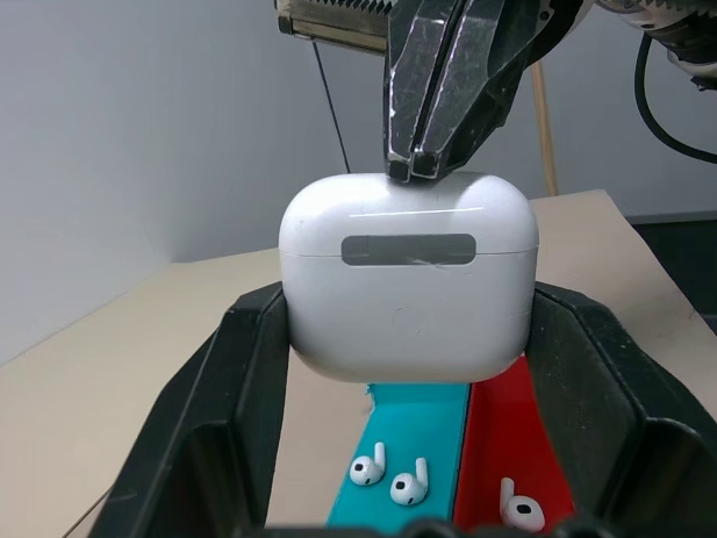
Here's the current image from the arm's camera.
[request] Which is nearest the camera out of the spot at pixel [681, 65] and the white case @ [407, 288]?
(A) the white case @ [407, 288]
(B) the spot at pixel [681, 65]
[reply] (A) the white case @ [407, 288]
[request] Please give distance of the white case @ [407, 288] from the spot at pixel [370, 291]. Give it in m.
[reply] 0.007 metres.
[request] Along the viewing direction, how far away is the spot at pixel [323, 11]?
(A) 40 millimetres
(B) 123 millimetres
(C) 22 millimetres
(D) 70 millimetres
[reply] (B) 123 millimetres
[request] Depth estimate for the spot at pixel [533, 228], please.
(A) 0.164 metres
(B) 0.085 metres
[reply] (B) 0.085 metres
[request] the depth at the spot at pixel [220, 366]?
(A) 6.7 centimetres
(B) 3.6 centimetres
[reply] (A) 6.7 centimetres
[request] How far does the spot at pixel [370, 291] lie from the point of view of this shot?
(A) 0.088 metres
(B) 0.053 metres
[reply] (A) 0.088 metres
